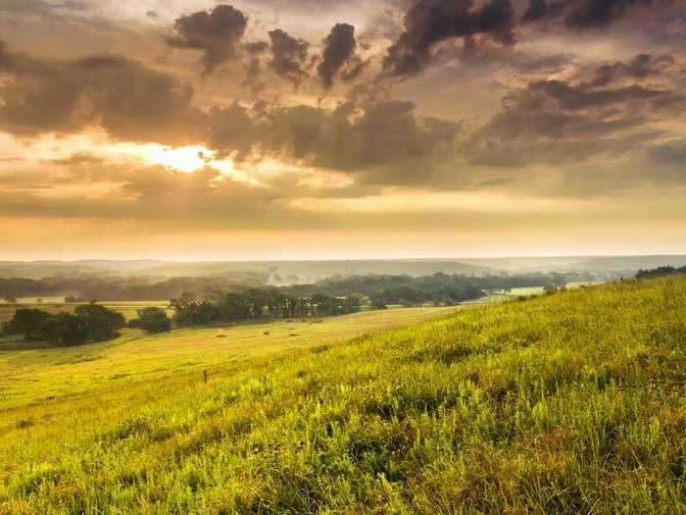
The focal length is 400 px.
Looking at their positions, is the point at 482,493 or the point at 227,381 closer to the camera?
the point at 482,493

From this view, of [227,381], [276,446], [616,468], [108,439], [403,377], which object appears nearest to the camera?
[616,468]

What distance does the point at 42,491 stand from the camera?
21.5 feet

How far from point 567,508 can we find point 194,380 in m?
22.4

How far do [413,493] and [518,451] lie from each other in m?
1.30

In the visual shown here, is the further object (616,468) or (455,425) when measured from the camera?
(455,425)

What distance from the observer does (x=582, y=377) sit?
20.5 ft

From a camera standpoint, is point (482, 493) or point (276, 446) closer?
point (482, 493)

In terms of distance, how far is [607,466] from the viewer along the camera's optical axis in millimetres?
3900

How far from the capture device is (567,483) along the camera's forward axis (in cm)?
375

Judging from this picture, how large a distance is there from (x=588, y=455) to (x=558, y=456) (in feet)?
1.00

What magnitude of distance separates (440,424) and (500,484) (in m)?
1.71

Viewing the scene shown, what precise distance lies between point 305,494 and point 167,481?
88.0 inches

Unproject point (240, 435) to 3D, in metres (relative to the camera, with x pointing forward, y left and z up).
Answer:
(7.02, 1.81, -3.13)

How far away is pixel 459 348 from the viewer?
1020 centimetres

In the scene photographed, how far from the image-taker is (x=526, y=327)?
1155 centimetres

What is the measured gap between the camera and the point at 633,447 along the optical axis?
411 centimetres

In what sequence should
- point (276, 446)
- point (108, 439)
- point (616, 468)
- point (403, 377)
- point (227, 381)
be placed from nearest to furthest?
1. point (616, 468)
2. point (276, 446)
3. point (403, 377)
4. point (108, 439)
5. point (227, 381)

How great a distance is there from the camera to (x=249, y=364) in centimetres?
2316

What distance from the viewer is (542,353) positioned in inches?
312

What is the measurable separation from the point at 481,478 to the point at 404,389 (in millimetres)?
3048

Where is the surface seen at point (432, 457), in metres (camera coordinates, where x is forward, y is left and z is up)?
(4.76, -1.07, -2.39)

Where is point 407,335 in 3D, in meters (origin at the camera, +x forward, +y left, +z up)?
(14.22, -2.29, -2.80)
